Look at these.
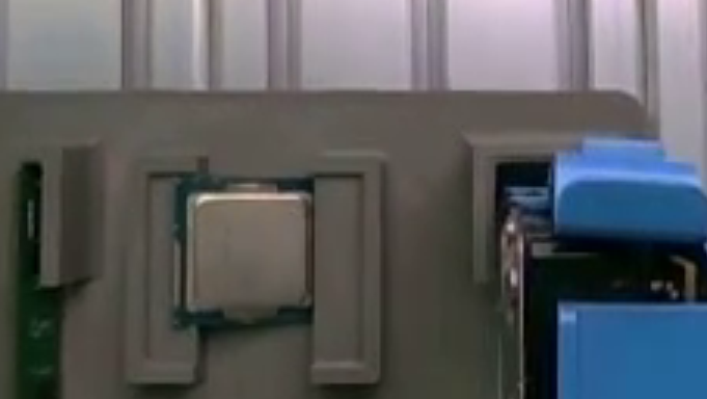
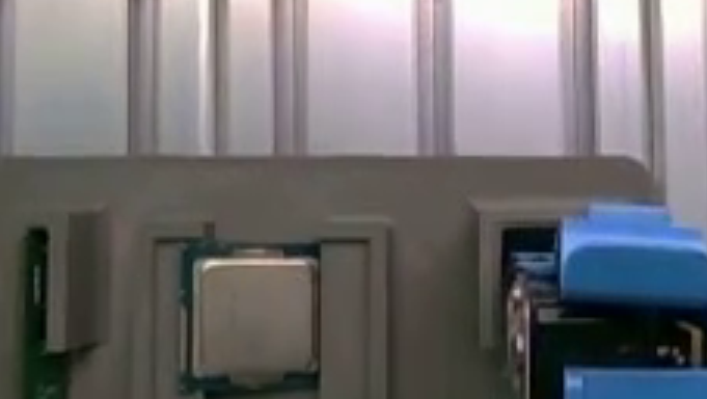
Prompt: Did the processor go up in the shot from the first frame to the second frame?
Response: no

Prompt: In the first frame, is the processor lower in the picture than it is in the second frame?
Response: no

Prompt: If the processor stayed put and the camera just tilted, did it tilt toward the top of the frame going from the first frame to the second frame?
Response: yes

